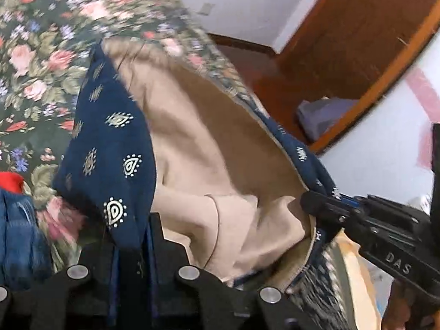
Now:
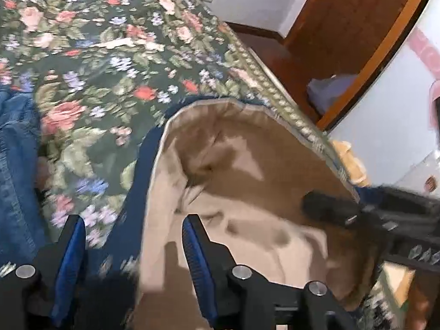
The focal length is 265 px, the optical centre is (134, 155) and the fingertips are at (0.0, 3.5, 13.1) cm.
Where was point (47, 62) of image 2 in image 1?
[42, 137]
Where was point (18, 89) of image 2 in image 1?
[10, 169]
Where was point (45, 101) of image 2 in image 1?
[42, 185]
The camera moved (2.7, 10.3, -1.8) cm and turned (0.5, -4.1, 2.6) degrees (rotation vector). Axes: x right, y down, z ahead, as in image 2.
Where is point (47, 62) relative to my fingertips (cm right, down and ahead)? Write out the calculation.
In image 1: (42, 137)
Lens distortion: too large to triangulate
Depth ≈ 30.7 cm
Right of the camera ≈ -11.0 cm
Down from the camera ≈ -11.7 cm
Offset = (right, down, depth) - fingertips = (-11.0, -11.7, 30.7) - (0.0, 3.5, 13.1) = (-11.0, -15.2, 17.6) cm
Between the fingers? no
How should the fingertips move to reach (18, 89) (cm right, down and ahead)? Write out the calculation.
In image 1: (10, 169)
Lens distortion: too large to triangulate
Depth ≈ 29.7 cm
Right of the camera ≈ -14.3 cm
Down from the camera ≈ -8.1 cm
Offset = (right, down, depth) - fingertips = (-14.3, -8.1, 29.7) - (0.0, 3.5, 13.1) = (-14.3, -11.6, 16.6) cm
Between the fingers? no
